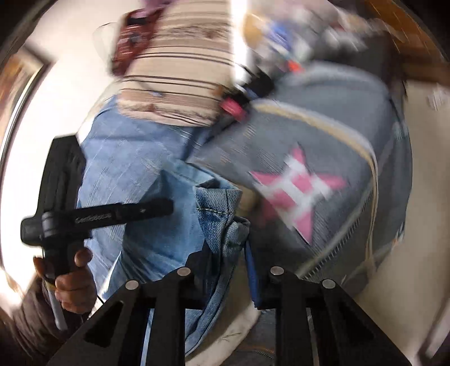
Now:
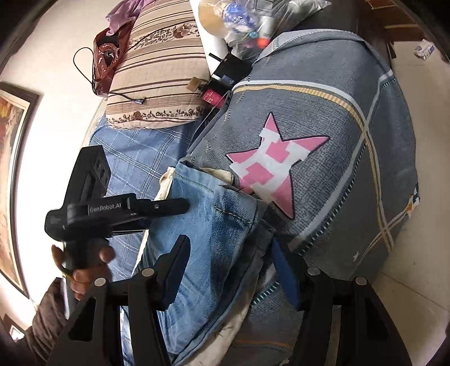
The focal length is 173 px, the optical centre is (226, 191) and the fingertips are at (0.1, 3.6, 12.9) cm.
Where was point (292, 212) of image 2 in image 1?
[310, 239]
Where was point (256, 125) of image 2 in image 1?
[281, 150]
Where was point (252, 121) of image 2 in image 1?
[277, 145]
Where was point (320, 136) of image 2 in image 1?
[341, 177]
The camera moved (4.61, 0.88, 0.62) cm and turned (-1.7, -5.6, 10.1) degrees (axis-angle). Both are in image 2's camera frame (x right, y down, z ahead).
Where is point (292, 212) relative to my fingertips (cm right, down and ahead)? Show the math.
Same point in image 1: (310, 239)
Lens distortion: too large to triangulate
Depth ≈ 11.8 cm
Right of the camera ≈ 4.7 cm
Down from the camera ≈ 1.5 cm
From the fingertips = (right, down, depth) - fingertips = (4.7, 1.5, 11.8) - (0.1, 3.6, 12.9) = (4.6, -2.1, -1.1) cm
Would the fingertips close on that exact spot? no
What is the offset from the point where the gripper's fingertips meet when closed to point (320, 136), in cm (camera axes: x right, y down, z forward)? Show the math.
Same point in image 1: (341, 177)
Lens distortion: too large to triangulate
Depth ≈ 11.4 cm
Right of the camera ≈ 7.2 cm
Down from the camera ≈ -4.2 cm
From the fingertips = (right, down, depth) - fingertips = (7.2, -4.2, 11.4) - (0.1, 3.6, 12.9) = (7.1, -7.8, -1.5) cm
Would the fingertips close on that exact spot? no
